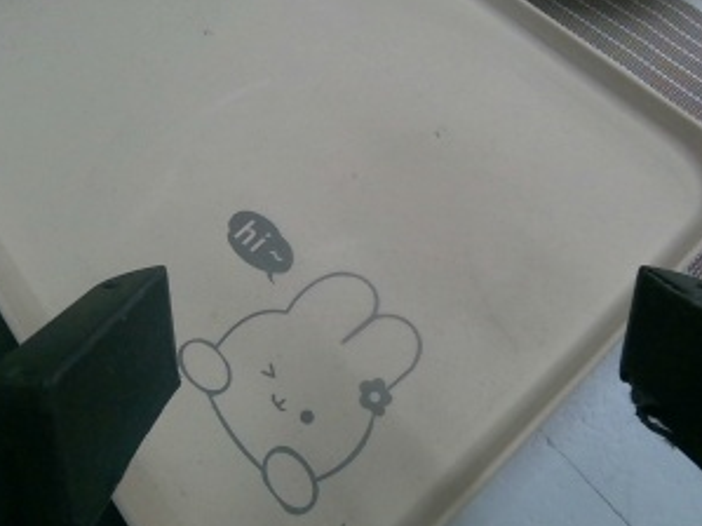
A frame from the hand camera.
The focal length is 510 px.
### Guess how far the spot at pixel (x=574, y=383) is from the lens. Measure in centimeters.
The depth is 17.0 cm.

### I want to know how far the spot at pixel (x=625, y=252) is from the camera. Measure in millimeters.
The depth is 205 mm.

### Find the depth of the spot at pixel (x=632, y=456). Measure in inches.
I'd say 6.8 in.

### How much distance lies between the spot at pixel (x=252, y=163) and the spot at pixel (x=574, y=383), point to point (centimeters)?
Best guess: 14.9 cm.

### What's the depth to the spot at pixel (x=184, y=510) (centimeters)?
It's about 15.5 cm away.

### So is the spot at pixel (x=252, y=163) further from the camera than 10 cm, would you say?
Yep.

